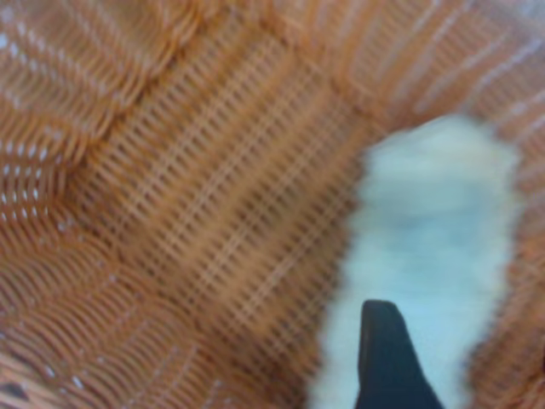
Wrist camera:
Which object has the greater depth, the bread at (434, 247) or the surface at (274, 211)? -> The surface at (274, 211).
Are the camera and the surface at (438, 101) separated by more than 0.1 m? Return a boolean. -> True
